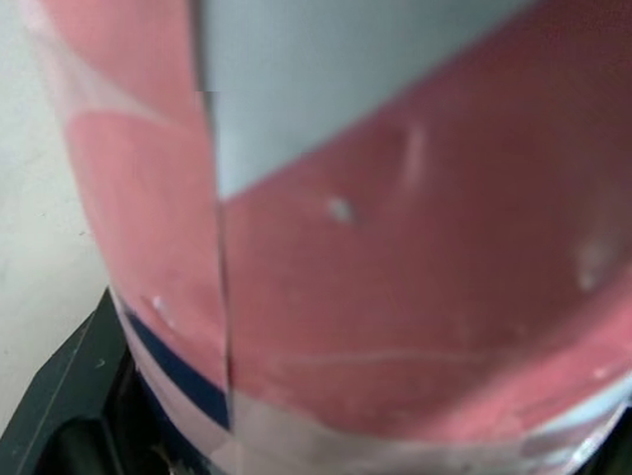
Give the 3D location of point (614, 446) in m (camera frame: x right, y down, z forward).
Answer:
(0.037, 0.026, 0.064)

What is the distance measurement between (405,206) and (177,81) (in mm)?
29

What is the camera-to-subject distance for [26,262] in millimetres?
112

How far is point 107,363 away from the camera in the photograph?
0.210 feet

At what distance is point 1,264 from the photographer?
0.365ft

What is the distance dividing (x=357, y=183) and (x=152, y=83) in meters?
0.027

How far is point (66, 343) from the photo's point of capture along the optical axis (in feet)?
0.263

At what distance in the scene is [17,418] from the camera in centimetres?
6.3

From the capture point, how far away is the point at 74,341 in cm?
7.5

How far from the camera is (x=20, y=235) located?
4.47 inches

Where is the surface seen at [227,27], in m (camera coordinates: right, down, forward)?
(-0.010, -0.024, 0.054)

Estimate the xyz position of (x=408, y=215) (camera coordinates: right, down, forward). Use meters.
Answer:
(0.009, -0.002, 0.048)

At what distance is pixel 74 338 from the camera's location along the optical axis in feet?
0.257

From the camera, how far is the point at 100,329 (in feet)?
0.211
